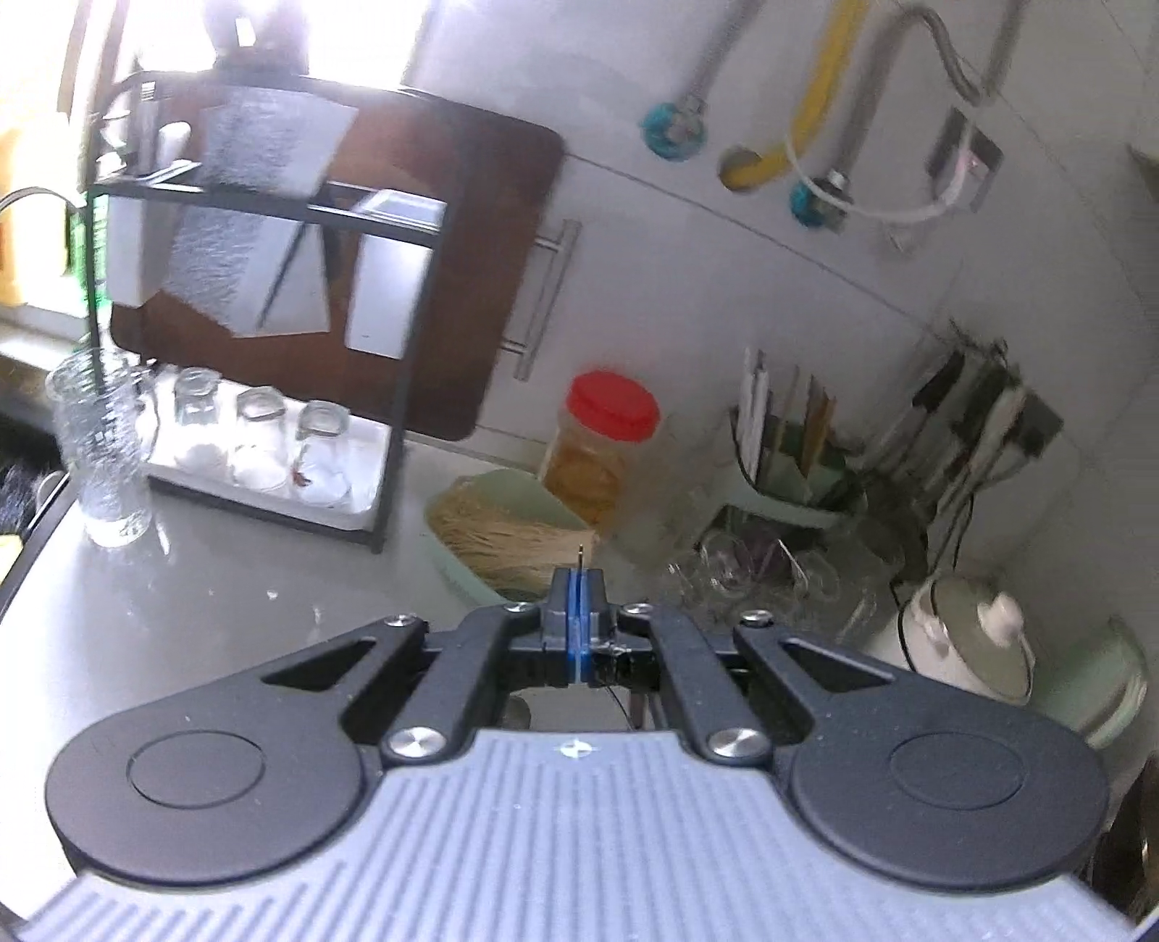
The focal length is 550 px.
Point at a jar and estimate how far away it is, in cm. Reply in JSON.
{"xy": [609, 414], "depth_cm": 49.6}
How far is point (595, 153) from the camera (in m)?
0.435
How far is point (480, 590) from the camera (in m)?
0.428
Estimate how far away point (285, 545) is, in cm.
43.8
